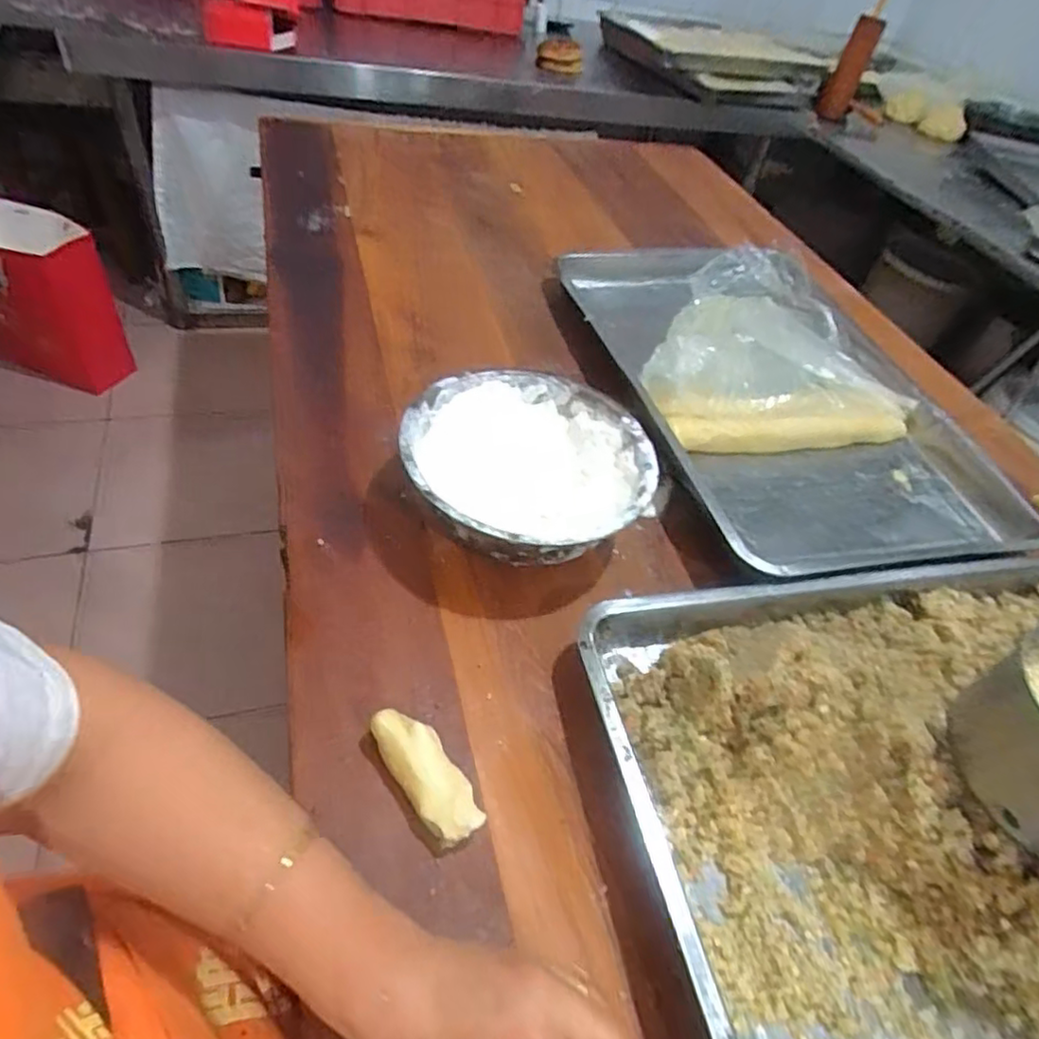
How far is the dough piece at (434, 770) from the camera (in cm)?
42.9
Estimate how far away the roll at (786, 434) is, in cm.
74.2
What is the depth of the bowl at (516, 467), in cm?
58.8
